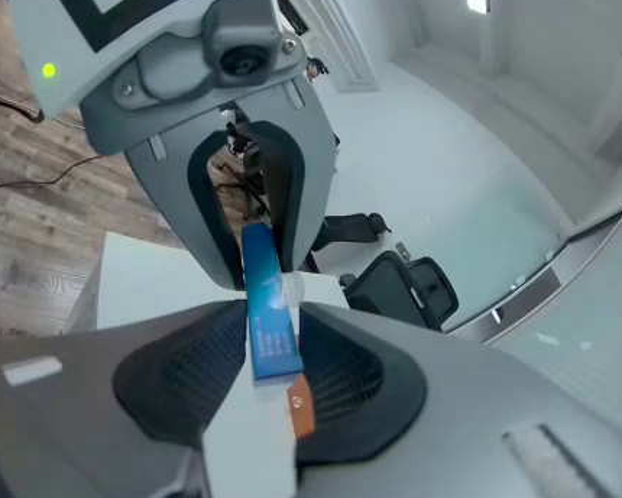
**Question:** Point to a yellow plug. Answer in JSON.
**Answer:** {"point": null}

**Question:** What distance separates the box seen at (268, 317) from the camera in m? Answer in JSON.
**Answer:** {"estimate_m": 0.09}

